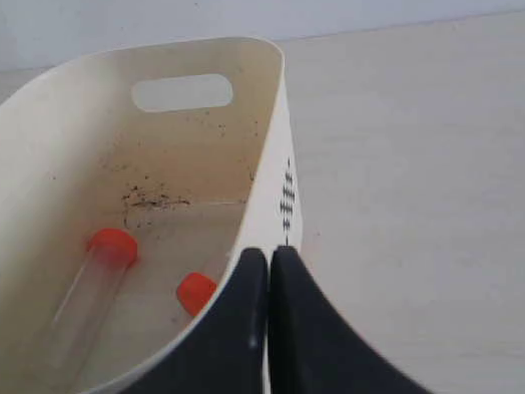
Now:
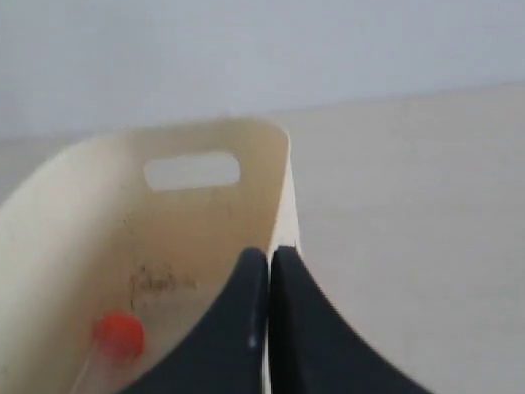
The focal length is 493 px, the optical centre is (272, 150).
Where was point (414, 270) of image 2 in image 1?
[407, 191]
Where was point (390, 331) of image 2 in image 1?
[381, 248]
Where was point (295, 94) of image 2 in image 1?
[292, 16]
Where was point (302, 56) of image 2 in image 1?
out of view
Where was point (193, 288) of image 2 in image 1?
[186, 206]
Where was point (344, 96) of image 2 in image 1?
[343, 19]
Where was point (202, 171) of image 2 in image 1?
[196, 95]
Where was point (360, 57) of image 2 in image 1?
out of view
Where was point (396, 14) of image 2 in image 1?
out of view
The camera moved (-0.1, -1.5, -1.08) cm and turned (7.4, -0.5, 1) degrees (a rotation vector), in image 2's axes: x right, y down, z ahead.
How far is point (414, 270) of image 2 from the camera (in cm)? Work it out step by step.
In image 1: (407, 191)
Lens distortion: small
Corrected for the turn = (407, 191) rotated by (-7.4, 0.5, -1) degrees = (416, 254)
Disparity in y = 254 − 270 = -16 px
Pixels from centre = 254 − 150 = 104 px
Depth = (focal length × move down − pixels from centre × move ahead) / disparity = (493 × (-1.5) − 104 × (-1.08)) / (-16) = (-739.5 − (-112.32)) / (-16) = -627.18 / (-16) = 39.2 cm
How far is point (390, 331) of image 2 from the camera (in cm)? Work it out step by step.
In image 1: (381, 248)
Lens distortion: small
Corrected for the turn = (381, 248) rotated by (-7.4, 0.5, -1) degrees = (392, 315)
Disparity in y = 315 − 331 = -16 px
Pixels from centre = 315 − 150 = 165 px
Depth = (focal length × move down − pixels from centre × move ahead) / disparity = (493 × (-1.5) − 165 × (-1.08)) / (-16) = (-739.5 − (-178.2)) / (-16) = -561.3 / (-16) = 35.1 cm
